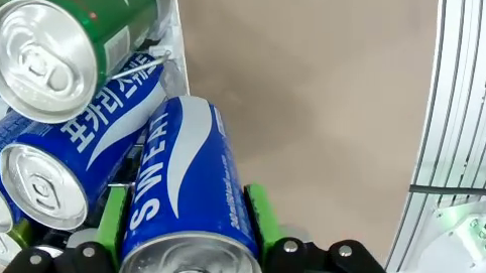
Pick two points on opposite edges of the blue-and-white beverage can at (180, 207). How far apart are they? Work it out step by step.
Actual size ≈ 4.4 cm
Edge pixels: (131, 201), (249, 216)
Size in the image = √((249 - 131)² + (216 - 201)²) = 119 px
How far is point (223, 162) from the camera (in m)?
0.149
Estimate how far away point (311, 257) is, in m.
0.100
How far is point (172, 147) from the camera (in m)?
0.154
